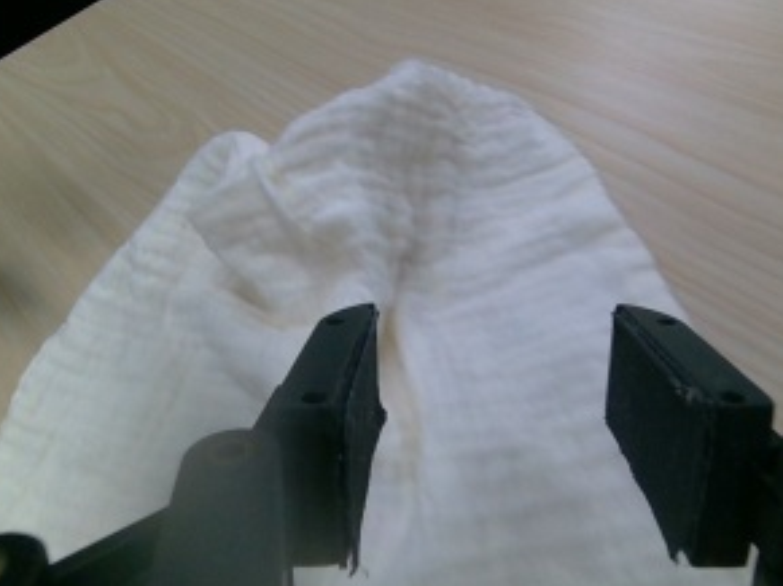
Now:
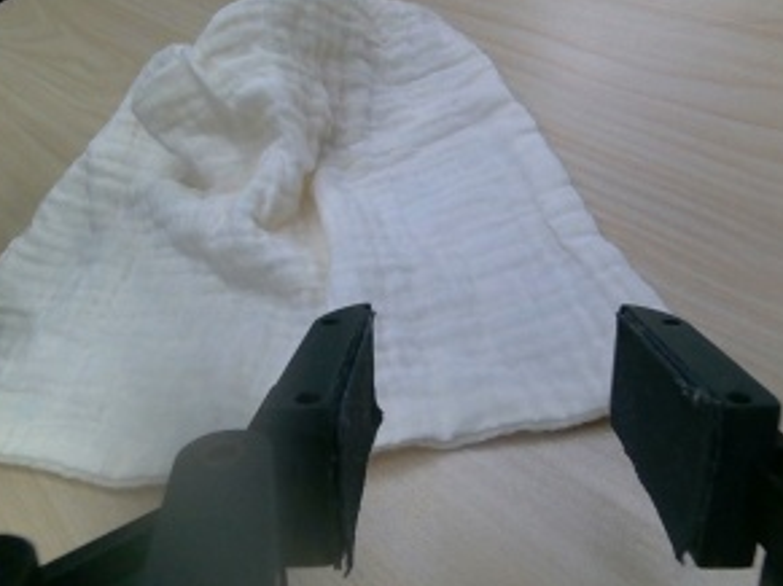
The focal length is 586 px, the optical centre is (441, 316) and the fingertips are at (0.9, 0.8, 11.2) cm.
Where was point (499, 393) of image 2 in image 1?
out of view
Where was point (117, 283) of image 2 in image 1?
[163, 412]
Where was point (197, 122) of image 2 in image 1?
[264, 240]
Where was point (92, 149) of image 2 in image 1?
[137, 240]
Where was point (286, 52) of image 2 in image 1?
[370, 166]
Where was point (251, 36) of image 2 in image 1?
[333, 149]
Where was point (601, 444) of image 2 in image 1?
out of view
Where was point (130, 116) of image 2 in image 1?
[182, 209]
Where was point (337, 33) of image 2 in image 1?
[424, 135]
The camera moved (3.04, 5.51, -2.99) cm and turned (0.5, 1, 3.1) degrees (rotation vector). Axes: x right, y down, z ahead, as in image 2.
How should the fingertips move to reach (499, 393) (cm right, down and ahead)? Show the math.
In image 1: out of view, so can't triangulate
Estimated depth ≈ 16.8 cm
Right of the camera = (x − centre x) × depth / focal length = (499 − 441) × 16.8 / 586 = 1.7 cm
Down from the camera = (y − centre y) × depth / focal length = (393 − 316) × 16.8 / 586 = 2.2 cm
From the fingertips = (right, down, depth) − fingertips = (1.7, 2.2, 16.8) − (0.9, 0.8, 11.2) = (0.8, 1.4, 5.6) cm
Would the fingertips close on that exact spot? no
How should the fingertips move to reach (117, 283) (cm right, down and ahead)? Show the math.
In image 1: (163, 412)
Lens distortion: small
With the camera's turn undone = (163, 412) rotated by (-0.5, -1, -3.1) degrees = (156, 433)
Shift in y = 433 − 283 = 150 px
Pixels from centre = 433 − 316 = 117 px
Depth = (focal length × move down − pixels from centre × move ahead) / shift = (586 × 5.51 − 117 × (-2.99)) / 150 = (3228.86 − (-349.83)) / 150 = 3578.69 / 150 = 23.9 cm
Right of the camera = (x − centre x) × depth / focal length = (117 − 441) × 23.9 / 586 = -13.2 cm
Down from the camera = (y − centre y) × depth / focal length = (283 − 316) × 23.9 / 586 = -1.3 cm
From the fingertips = (right, down, depth) − fingertips = (-13.2, -1.3, 23.9) − (0.9, 0.8, 11.2) = (-14.1, -2.1, 12.7) cm
Would the fingertips close on that exact spot? no
